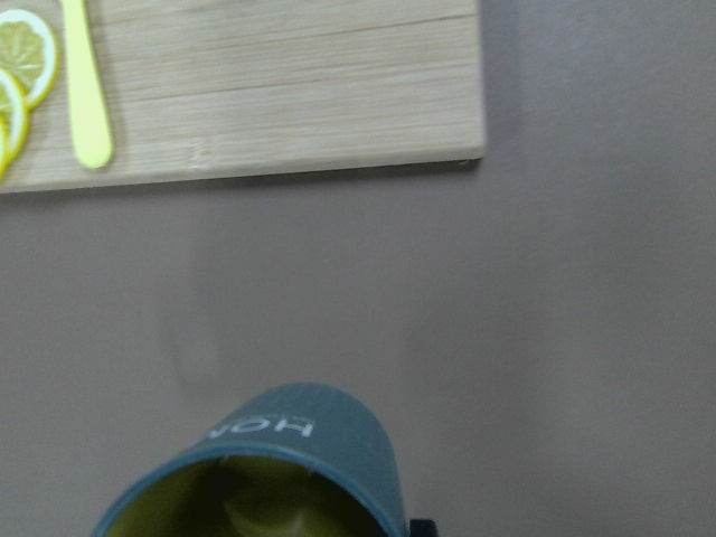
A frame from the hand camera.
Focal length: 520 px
**Question:** What distance separates the spot at 167,105 from the camera?
(a) 434 millimeters (b) 171 millimeters (c) 273 millimeters
**Answer:** c

**Question:** Give the depth of the spot at 515,275 relative to the camera.
(a) 165 millimeters (b) 380 millimeters (c) 109 millimeters (d) 250 millimeters
**Answer:** d

**Question:** Is the spot at 332,124 nearer the camera than the spot at 160,188, or is it the reverse?
(a) the spot at 160,188 (b) the spot at 332,124
**Answer:** b

**Question:** What's the distance from my viewpoint to the spot at 141,332?
(a) 295 millimeters (b) 598 millimeters (c) 1214 millimeters
**Answer:** a

**Question:** Can you tell how far the spot at 130,100 is from the camera?
(a) 277 millimeters (b) 474 millimeters (c) 811 millimeters (d) 1387 millimeters
**Answer:** a

**Question:** I'd like the distance from the camera to the spot at 232,144.
(a) 139 millimeters (b) 265 millimeters
**Answer:** b

**Question:** What distance is there between the spot at 515,275 and the spot at 232,144?
(a) 36 millimeters (b) 156 millimeters (c) 58 millimeters (d) 95 millimeters
**Answer:** b

**Question:** What's the as-the-crow-flies distance from the spot at 130,100 to the spot at 141,332?
(a) 128 millimeters (b) 66 millimeters (c) 249 millimeters
**Answer:** a

